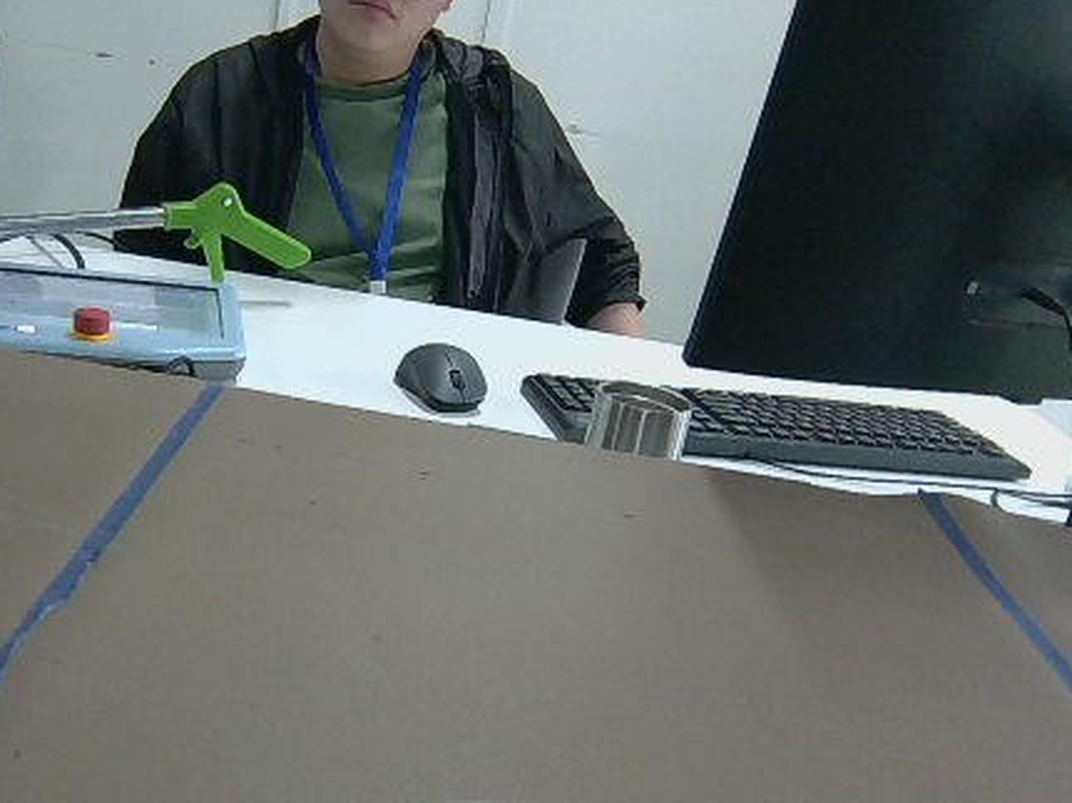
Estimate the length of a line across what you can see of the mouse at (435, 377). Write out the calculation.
Physical span ≈ 7.7 cm
Endpoints: (396, 377), (483, 377)
Span in pixels = 483 - 396 = 87 px
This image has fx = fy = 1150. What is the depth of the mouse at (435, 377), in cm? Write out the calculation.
Distance from the camera = focal length · physical span / span in pixels = 1150 · 7.7 / 87 = 101.8 cm
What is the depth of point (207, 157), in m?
1.355
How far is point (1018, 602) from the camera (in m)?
0.534
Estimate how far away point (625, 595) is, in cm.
47.8
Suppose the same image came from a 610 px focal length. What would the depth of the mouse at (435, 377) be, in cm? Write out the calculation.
Distance from the camera = focal length · physical span / span in pixels = 610 · 7.7 / 87 = 54.0 cm
